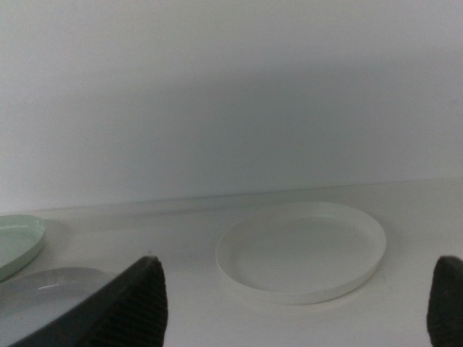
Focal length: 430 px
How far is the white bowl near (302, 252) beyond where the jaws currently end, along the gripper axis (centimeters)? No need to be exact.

32

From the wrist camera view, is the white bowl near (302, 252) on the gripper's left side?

no

